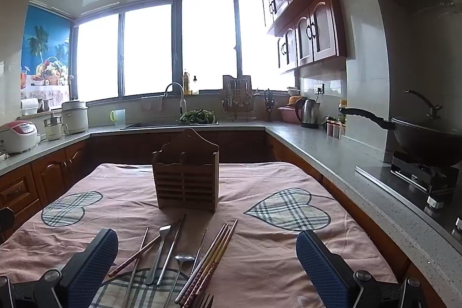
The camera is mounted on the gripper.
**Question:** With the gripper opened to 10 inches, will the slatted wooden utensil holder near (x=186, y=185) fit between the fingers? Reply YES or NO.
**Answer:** YES.

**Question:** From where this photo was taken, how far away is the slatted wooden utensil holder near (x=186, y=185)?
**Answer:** It's about 19.0 inches away.

